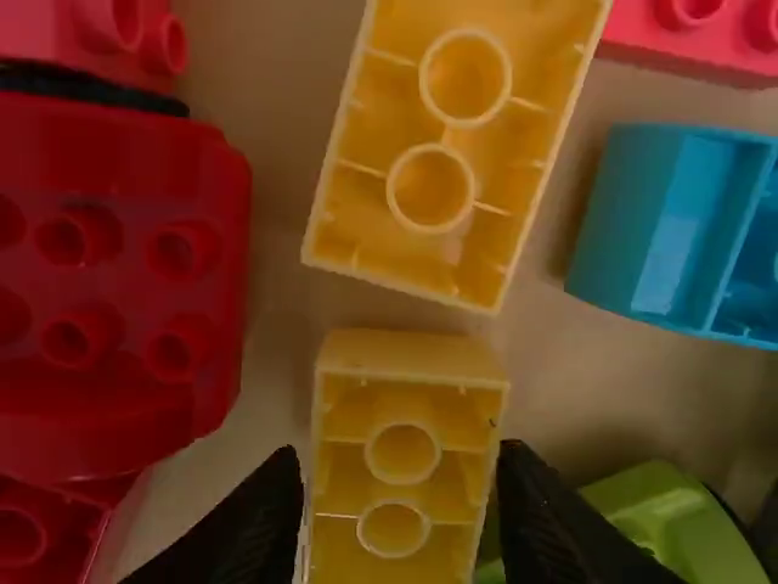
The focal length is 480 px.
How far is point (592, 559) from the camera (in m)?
0.055
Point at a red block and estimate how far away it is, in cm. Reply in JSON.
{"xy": [717, 32], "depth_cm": 8.0}
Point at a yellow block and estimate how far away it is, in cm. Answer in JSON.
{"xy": [406, 365], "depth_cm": 8.2}
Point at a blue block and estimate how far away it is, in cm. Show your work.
Position in the image: (676, 231)
Edge pixels: (668, 329), (705, 127)
Size in pixels = sqrt((705 - 668)^2 + (329 - 127)^2) = 205 px
Actual size: about 3.3 cm
Depth = focal length * actual size / size in pixels = 480 * 3.3 / 205 = 7.7 cm
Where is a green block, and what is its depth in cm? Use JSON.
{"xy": [667, 523], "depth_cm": 9.7}
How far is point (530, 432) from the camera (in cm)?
10.9
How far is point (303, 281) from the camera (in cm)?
9.8
